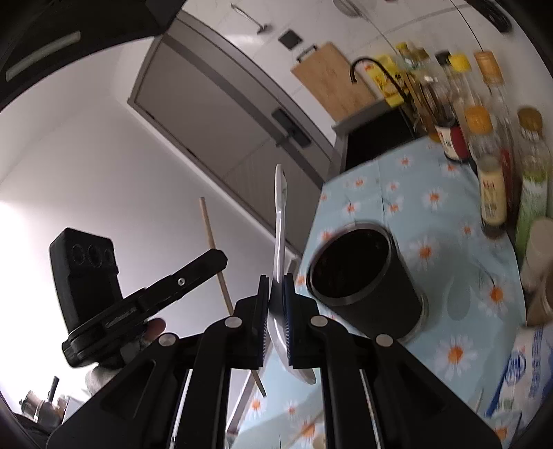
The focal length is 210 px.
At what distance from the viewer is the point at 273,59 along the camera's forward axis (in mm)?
815

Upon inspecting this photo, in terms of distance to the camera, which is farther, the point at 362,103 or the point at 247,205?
the point at 247,205

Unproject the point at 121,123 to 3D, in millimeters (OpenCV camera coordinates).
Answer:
(-1218, -841, 1205)

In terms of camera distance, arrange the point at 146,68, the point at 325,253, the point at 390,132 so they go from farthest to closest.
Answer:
the point at 146,68, the point at 390,132, the point at 325,253

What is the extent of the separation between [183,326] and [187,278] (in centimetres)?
137.4

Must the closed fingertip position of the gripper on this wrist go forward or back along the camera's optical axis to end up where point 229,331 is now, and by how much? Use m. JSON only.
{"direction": "back", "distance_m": 0.056}

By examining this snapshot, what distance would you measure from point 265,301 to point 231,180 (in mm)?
1580

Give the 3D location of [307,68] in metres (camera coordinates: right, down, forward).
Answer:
(0.156, -0.768, 0.794)

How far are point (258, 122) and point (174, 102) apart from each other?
65.2cm

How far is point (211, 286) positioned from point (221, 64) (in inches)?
58.04

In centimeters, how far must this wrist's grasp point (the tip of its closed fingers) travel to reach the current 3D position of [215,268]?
5.8

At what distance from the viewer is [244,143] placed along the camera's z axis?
1.305 metres

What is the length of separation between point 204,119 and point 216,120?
9.2 cm

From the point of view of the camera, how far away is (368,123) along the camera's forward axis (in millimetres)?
847

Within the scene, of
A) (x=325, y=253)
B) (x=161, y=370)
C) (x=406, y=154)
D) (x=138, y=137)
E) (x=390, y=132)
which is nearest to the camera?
(x=161, y=370)

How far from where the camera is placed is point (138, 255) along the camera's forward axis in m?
1.165

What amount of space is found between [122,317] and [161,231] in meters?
1.396

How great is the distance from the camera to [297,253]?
6.712 ft

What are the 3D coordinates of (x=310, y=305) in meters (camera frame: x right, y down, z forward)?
(0.017, 0.035, 0.093)

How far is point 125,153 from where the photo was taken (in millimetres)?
1218

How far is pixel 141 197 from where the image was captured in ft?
4.131

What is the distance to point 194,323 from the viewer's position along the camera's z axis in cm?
130.1

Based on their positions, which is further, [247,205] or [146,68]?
[247,205]

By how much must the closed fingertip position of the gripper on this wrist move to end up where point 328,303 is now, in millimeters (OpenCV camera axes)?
(50, 35, 62)

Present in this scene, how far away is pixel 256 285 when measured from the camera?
68.61 inches

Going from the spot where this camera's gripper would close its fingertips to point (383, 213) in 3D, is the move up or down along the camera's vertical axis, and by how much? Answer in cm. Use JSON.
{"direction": "up", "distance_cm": 7.1}

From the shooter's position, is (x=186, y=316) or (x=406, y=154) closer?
(x=406, y=154)
